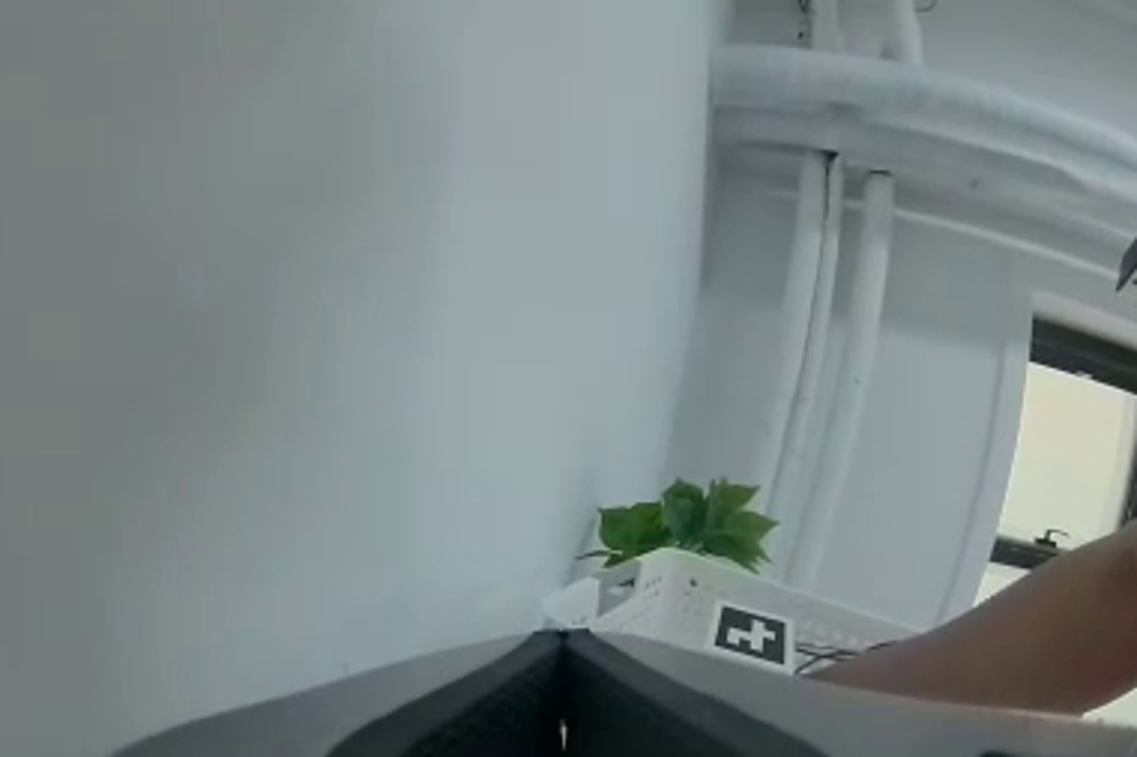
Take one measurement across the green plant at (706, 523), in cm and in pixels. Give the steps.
True size ≈ 27.7 cm
Edges: (601, 519), (774, 526)
Size in pixels = √((774 - 601)² + (526 - 519)²) = 173 px
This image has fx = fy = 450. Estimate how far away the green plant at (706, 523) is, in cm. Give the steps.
Distance = focal length × true size / size in pixels = 450 × 27.7 / 173 = 72.1 cm
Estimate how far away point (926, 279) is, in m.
1.196
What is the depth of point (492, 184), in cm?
30.8
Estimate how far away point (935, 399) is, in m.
1.186
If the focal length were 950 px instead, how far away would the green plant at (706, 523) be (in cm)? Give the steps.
Distance = focal length × true size / size in pixels = 950 × 27.7 / 173 = 152.1 cm
